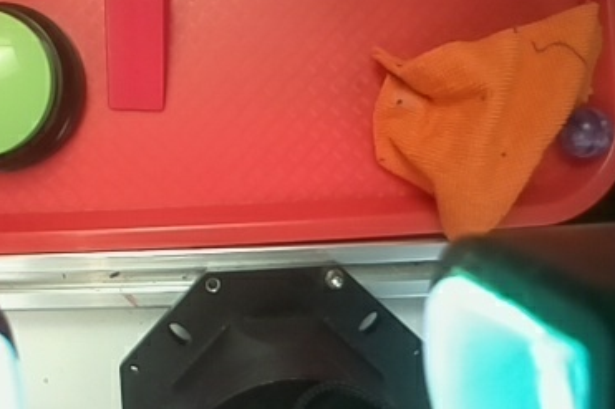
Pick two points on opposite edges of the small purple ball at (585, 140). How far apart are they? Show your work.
True size ≈ 2.9 cm
Edges: (576, 159), (601, 111)
Apparent size = √((601 - 576)² + (159 - 111)²) = 54 px
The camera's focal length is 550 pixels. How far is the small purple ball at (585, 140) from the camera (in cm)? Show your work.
Depth = focal length × true size / apparent size = 550 × 2.9 / 54 = 29.5 cm
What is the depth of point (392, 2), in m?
0.295
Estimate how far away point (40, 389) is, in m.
0.290
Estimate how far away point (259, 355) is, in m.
0.228
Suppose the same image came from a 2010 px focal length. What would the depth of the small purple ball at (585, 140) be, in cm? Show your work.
Depth = focal length × true size / apparent size = 2010 × 2.9 / 54 = 107.9 cm
